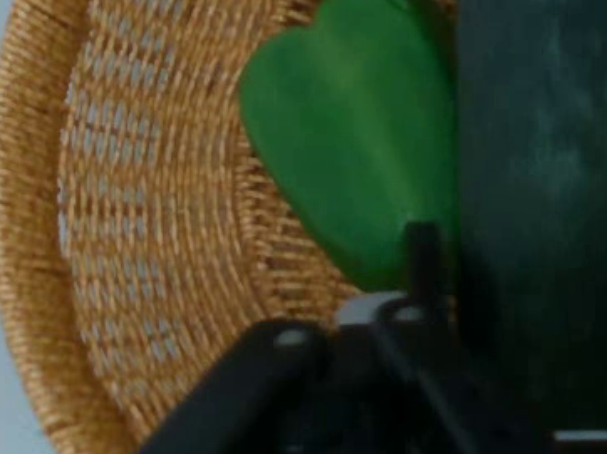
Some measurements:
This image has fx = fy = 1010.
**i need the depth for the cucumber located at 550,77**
Approximately 16.5 centimeters.

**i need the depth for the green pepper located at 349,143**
Approximately 25.7 centimeters.

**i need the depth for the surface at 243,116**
Approximately 27.6 centimeters.

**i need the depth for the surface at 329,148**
Approximately 26.1 centimeters.

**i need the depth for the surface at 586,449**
Approximately 11.7 centimeters.

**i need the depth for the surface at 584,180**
Approximately 16.5 centimeters.

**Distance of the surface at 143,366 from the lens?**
Approximately 32.4 centimeters.

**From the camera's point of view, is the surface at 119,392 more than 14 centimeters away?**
Yes.

